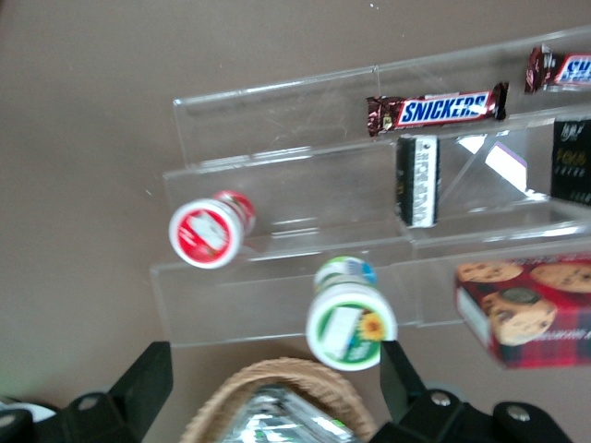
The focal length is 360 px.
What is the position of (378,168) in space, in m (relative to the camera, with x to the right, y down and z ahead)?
(0.094, -0.064, 0.426)

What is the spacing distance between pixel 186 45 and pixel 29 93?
21.4 centimetres

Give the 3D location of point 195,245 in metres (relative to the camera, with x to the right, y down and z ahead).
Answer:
(-0.083, 0.019, 0.284)

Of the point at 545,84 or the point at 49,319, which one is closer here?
the point at 545,84

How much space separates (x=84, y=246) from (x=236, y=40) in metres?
0.337

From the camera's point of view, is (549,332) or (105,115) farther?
(105,115)

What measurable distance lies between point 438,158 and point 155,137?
1.097 ft

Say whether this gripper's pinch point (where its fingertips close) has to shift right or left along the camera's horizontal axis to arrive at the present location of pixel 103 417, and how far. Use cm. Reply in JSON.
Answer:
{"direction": "left", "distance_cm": 4.0}

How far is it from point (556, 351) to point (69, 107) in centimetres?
54.7

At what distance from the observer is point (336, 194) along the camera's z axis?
43.7 cm

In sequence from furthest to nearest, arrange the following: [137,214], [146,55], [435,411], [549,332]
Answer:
[137,214], [146,55], [549,332], [435,411]

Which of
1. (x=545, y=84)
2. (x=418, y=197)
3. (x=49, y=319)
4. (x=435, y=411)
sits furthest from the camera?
(x=49, y=319)

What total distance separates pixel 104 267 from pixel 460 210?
0.469 metres

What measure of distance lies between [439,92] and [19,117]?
1.701 ft

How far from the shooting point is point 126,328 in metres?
0.502

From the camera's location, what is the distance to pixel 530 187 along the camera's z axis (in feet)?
1.338

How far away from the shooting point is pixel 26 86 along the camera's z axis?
1.445 feet

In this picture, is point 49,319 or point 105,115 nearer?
point 105,115

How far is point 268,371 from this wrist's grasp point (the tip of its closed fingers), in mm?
312

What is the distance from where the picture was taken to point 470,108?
14.16 inches

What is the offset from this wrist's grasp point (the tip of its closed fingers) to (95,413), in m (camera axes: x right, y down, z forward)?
(-0.043, -0.003, -0.063)

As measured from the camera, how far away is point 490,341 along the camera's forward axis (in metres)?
0.230

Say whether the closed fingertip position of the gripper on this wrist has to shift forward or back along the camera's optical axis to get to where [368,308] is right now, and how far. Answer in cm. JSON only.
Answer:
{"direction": "forward", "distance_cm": 6.5}

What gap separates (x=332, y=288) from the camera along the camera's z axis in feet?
0.763

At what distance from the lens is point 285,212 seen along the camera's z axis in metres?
0.447

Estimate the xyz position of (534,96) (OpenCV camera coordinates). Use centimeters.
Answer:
(26.1, -14.0, 39.2)

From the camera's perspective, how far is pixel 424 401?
9.5cm
